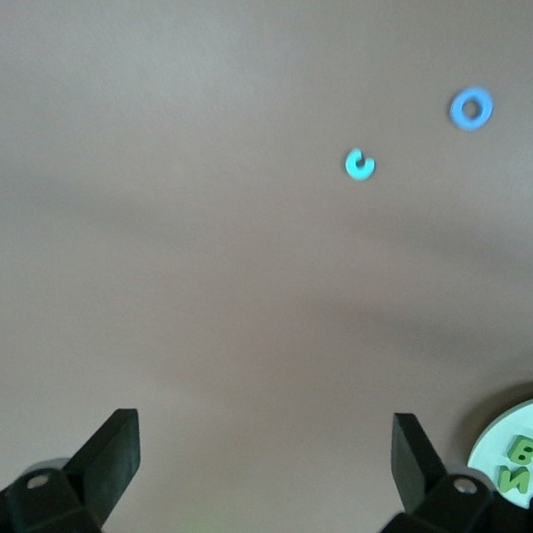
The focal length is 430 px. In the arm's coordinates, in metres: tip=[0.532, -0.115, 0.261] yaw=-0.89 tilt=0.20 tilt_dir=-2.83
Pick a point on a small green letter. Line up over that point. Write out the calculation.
Small green letter: at (525, 446)
Where the gripper would land: (302, 259)
Offset right in the image ≈ 0.238 m
Offset up in the image ≈ -0.205 m
Image right, in the arm's axes = (cos(yaw), sin(yaw)) = (cos(-0.89), sin(-0.89)) = (0.629, -0.777)
Image up, in the arm's axes = (-sin(yaw), cos(yaw)) = (0.777, 0.629)
Move = offset right × image right + offset up × image up = 0.238 × (0.629, -0.777) + (-0.205) × (0.777, 0.629) = (-0.010, -0.314) m
Goal = tip + move = (0.532, -0.115) + (-0.010, -0.314) = (0.522, -0.429) m
Distance to move = √((-0.010)² + (-0.314)²) = 0.314 m
Lined up before moving (within 0.02 m)? 0.314 ≥ 0.02, so no
